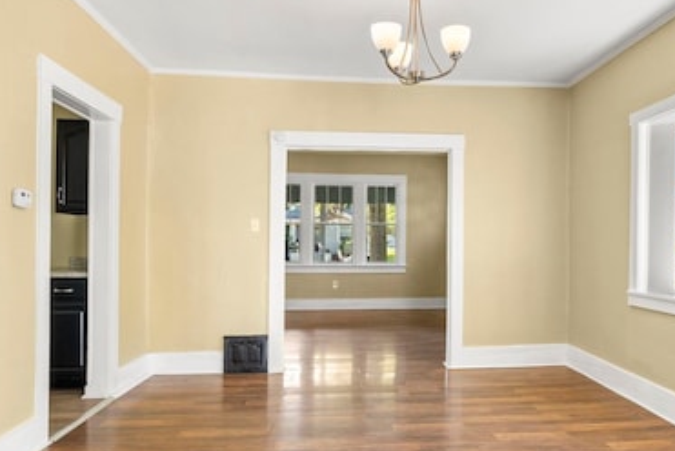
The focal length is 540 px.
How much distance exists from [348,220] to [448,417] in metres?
5.76

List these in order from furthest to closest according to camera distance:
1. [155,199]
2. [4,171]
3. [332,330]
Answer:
1. [332,330]
2. [155,199]
3. [4,171]

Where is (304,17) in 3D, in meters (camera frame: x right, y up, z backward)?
(-0.20, 1.38, -3.65)

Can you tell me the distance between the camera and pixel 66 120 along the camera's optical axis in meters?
4.55

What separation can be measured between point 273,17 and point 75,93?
133 centimetres

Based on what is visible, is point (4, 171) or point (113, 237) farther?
point (113, 237)

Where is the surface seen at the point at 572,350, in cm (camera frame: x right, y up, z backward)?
(219, -116, -480)

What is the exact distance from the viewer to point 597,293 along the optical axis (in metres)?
4.41

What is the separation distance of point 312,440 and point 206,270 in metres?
2.20

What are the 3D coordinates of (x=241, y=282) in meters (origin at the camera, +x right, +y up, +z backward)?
(-0.84, -0.52, -4.93)

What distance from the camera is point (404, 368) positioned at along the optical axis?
4.94 metres

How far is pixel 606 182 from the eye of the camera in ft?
14.0

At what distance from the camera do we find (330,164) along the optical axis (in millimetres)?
9010

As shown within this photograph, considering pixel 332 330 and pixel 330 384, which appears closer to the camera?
pixel 330 384

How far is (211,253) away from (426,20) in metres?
2.69

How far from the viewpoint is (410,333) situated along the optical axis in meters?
6.81

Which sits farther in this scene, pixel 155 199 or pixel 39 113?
pixel 155 199

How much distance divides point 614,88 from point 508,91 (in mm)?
1036

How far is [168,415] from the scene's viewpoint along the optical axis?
373 centimetres

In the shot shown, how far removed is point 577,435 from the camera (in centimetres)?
311

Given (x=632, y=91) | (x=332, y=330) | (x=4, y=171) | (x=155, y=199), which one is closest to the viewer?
(x=4, y=171)

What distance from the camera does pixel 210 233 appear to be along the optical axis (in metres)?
4.92

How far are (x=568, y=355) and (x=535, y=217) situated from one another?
1336 millimetres
